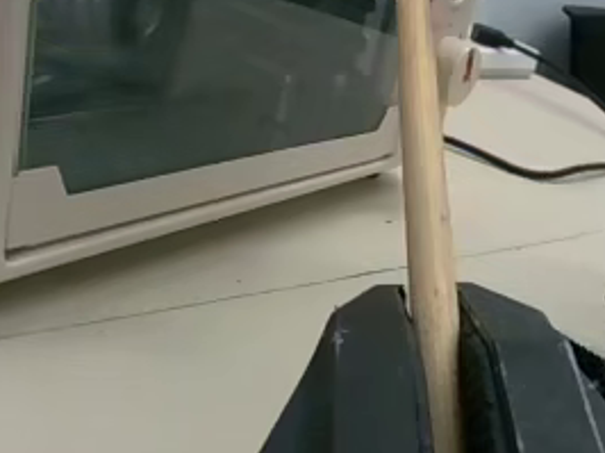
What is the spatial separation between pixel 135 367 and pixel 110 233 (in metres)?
0.058

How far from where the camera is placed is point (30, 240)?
13.49 inches

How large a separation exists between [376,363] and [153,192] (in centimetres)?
31.8

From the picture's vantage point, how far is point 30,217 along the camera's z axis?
0.339 metres

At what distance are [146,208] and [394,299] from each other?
308mm

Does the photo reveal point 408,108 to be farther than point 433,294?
Yes

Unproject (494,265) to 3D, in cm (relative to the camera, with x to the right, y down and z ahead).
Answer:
(10.3, 2.1, 48.2)

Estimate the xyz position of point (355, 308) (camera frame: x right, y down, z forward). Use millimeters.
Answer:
(5, 8, 83)

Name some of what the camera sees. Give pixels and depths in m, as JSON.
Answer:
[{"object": "skewer", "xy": [419, 146], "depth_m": 0.107}]

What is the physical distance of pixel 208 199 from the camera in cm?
41.2

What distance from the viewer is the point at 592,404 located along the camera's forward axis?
70 millimetres

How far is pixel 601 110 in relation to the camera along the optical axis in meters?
0.881

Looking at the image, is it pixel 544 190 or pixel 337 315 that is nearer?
pixel 337 315

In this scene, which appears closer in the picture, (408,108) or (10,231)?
(408,108)

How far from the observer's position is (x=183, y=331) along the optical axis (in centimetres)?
38.5

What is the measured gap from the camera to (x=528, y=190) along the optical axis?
2.013 feet

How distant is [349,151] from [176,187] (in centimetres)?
12.5

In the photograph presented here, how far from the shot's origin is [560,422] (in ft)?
0.220
